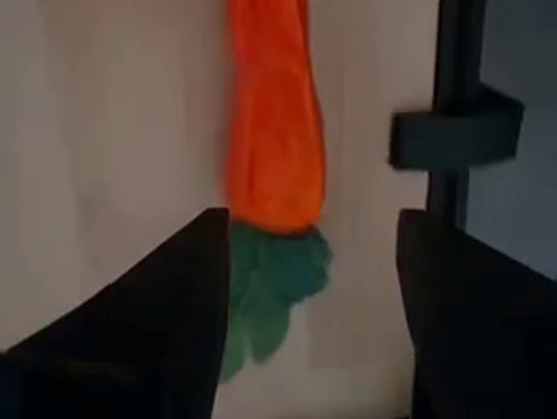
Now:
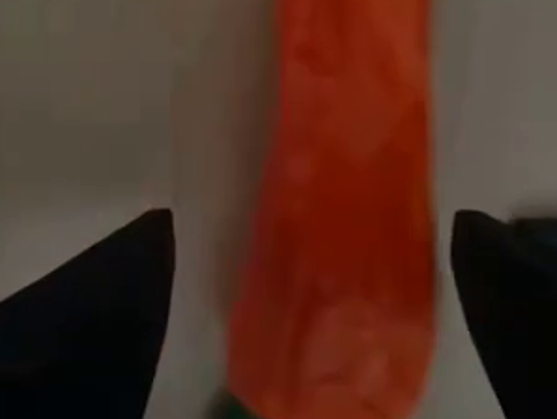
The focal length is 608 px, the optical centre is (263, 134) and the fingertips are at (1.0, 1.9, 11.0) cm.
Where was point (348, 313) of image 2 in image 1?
[274, 158]
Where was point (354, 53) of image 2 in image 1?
[266, 29]
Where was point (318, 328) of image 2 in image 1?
[260, 168]
